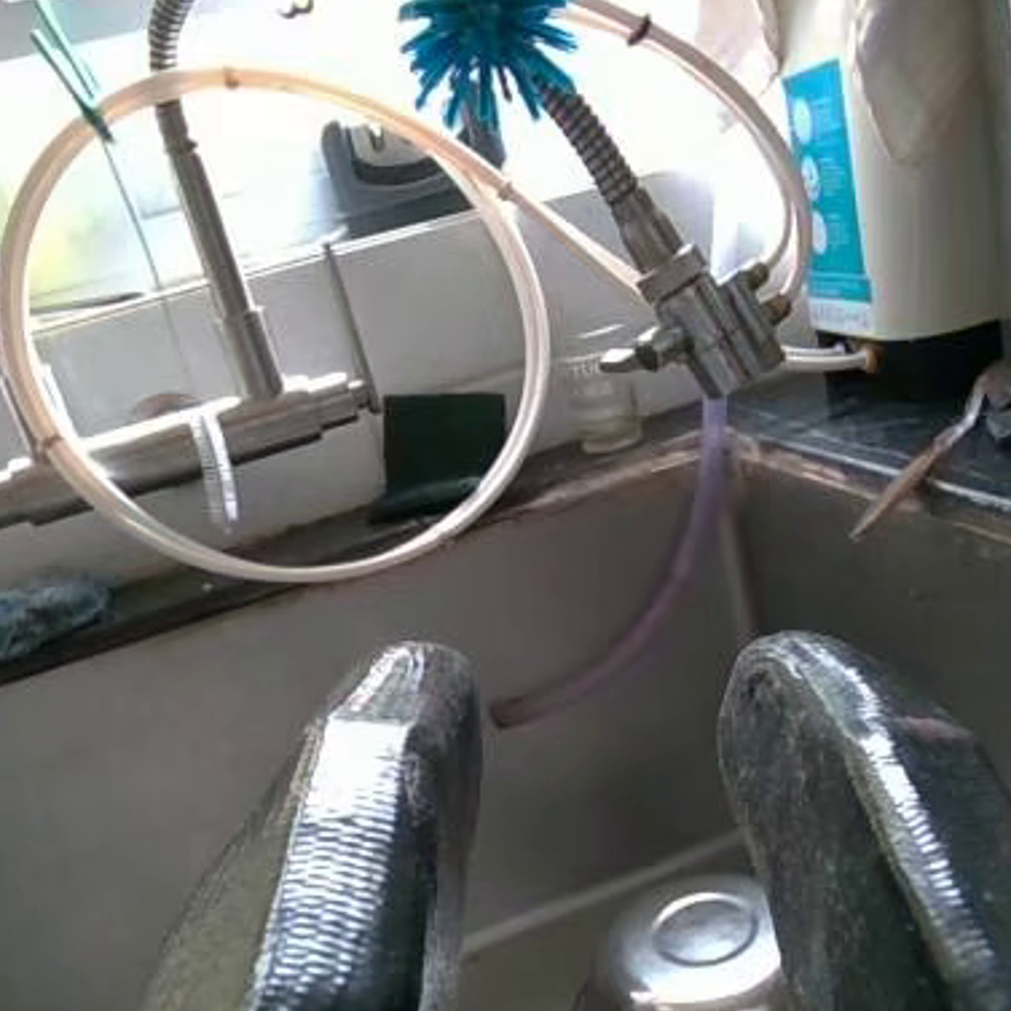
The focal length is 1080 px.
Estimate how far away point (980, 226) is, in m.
0.427
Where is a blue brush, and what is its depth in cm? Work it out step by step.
Pixel: (489, 17)
Opposite edges: (406, 48), (572, 48)
Span in pixels = 572 - 406 = 166 px
Real span ≈ 5.3 cm
Depth = focal length × real span / span in pixels = 1080 × 5.3 / 166 = 34.5 cm
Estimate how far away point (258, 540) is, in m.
0.535
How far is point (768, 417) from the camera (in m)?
0.526
